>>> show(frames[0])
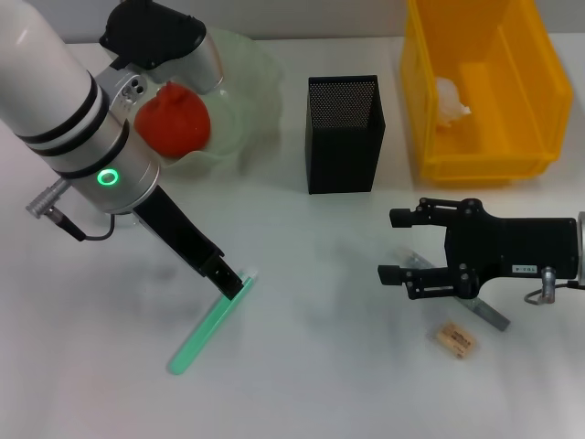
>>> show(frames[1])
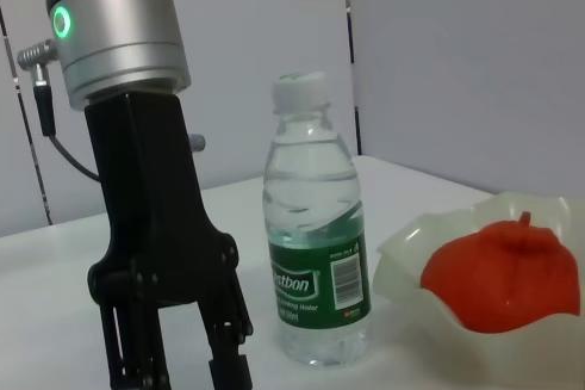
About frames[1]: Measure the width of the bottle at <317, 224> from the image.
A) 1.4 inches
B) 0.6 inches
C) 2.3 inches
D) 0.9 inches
C
